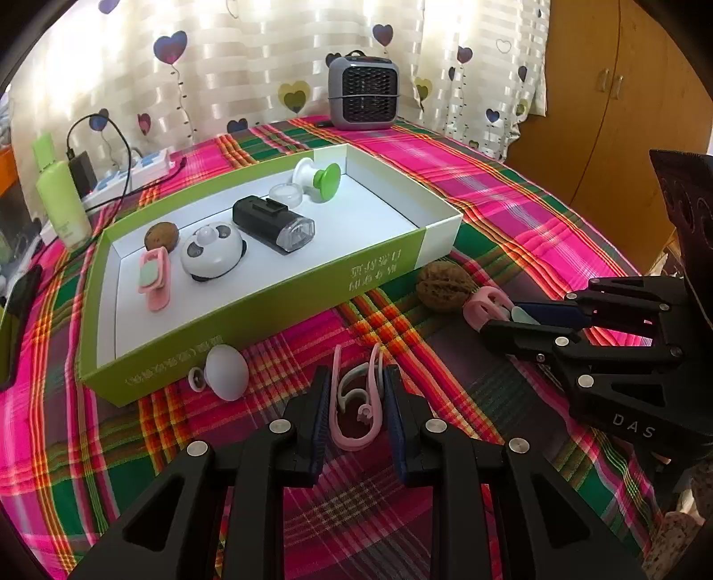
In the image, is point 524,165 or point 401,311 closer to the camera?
point 401,311

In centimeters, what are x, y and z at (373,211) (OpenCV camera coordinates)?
(1.4, -7.6, 21.8)

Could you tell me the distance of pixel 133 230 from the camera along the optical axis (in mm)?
166

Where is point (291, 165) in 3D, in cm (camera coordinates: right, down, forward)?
(-5.8, -12.3, 21.8)

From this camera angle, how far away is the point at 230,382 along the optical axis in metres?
0.106

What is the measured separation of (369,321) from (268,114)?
526 millimetres

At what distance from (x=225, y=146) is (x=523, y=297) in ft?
1.440

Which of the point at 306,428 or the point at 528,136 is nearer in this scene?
the point at 306,428

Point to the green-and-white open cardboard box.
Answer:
(268, 304)

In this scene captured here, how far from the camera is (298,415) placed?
0.276 ft

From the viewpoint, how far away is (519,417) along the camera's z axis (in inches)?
4.56

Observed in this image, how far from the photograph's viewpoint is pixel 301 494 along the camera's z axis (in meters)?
0.093

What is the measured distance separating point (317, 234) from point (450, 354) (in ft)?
0.405

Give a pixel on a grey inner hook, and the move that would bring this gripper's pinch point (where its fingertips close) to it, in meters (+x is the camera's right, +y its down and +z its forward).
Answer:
[357, 402], offset (0.001, 0.010, -0.010)

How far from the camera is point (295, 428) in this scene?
0.250ft

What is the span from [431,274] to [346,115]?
1.143 ft

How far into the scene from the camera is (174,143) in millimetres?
362

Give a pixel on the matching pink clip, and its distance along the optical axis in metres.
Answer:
[154,279], 0.132 metres

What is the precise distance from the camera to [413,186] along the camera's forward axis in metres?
0.189

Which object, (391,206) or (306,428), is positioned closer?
(306,428)
